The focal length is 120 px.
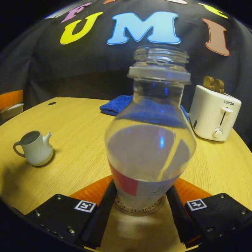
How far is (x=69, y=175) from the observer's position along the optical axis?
18.2cm

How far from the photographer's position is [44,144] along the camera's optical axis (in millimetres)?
197

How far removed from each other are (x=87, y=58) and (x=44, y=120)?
16.60 inches

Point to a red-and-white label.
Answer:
(128,184)

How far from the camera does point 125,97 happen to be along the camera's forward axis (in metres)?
0.481

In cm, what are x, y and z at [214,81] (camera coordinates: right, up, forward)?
(26.6, 16.4, 24.0)

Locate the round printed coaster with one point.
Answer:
[140,212]

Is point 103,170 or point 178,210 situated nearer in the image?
point 178,210

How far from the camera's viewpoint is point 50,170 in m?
0.186

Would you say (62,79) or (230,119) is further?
(62,79)

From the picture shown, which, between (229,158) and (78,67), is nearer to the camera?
(229,158)

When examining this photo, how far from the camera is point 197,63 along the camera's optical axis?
1.080 ft

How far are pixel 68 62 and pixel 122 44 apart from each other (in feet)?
1.237

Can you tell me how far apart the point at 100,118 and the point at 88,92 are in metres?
0.295

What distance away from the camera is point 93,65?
0.497m

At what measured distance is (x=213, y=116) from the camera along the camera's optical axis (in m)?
0.221

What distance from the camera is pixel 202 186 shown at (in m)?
0.143

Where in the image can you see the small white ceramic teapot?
(34, 147)

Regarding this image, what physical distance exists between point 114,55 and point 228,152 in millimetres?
625

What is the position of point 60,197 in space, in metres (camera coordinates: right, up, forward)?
(-0.062, -0.070, 0.066)

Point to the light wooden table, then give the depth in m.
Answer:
[78,157], 0.226 m
